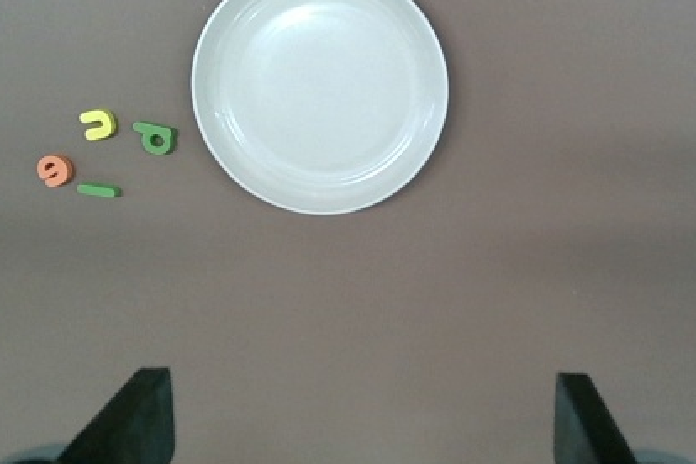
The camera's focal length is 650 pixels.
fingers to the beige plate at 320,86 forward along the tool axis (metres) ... 0.370
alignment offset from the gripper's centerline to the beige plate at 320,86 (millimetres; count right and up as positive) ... (-60, 69)
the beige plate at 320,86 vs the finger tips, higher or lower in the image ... higher
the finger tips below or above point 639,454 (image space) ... above
